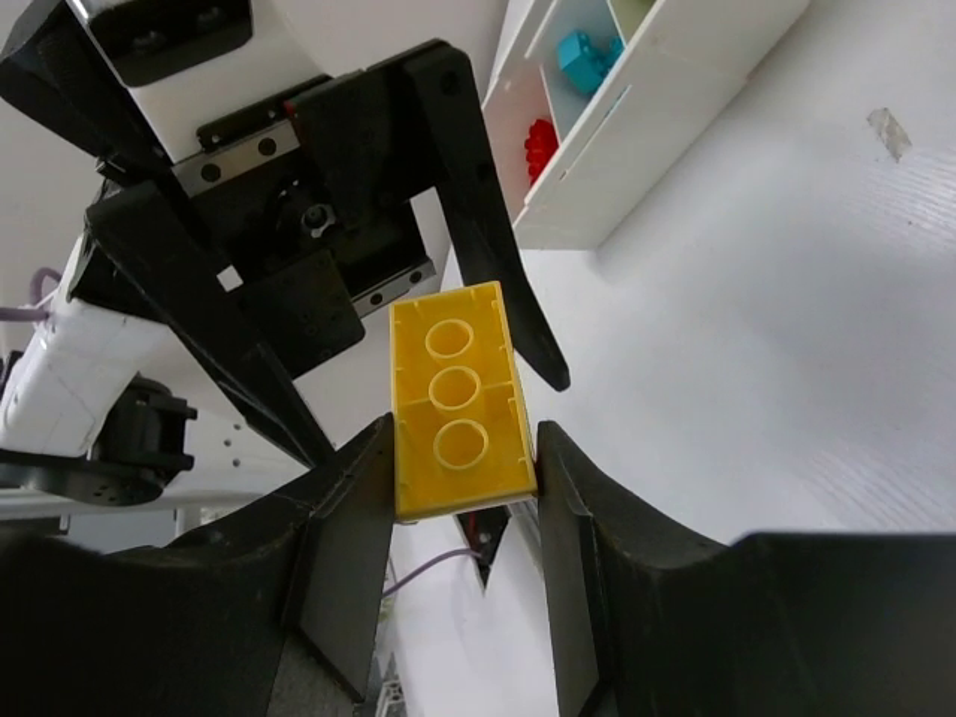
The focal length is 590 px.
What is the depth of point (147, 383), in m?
0.480
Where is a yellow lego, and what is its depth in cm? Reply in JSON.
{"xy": [463, 444], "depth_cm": 13.3}
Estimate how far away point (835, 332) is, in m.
0.301
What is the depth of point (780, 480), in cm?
32.5
